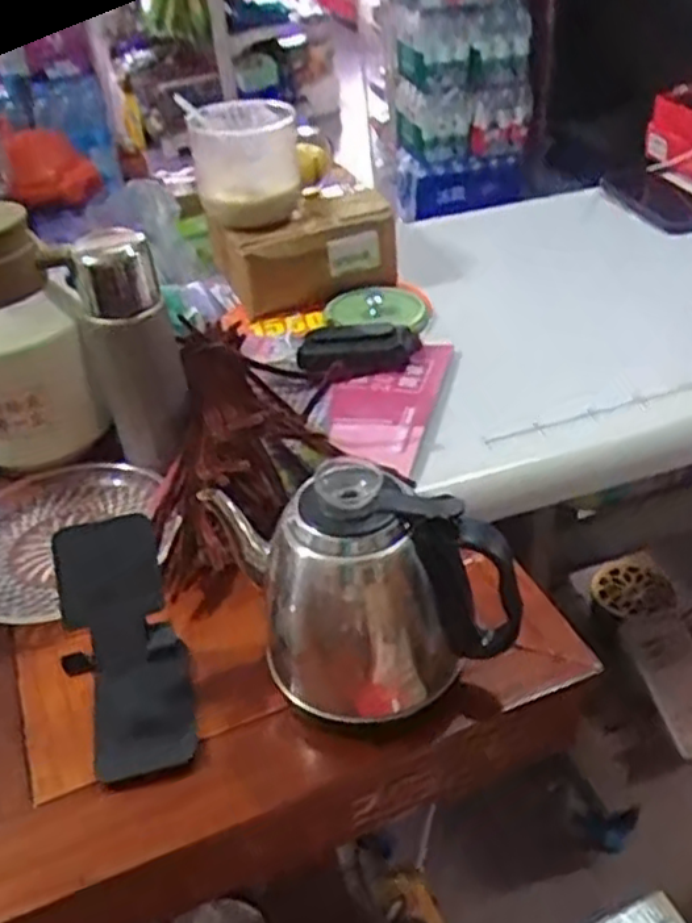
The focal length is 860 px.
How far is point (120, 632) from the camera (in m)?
0.55
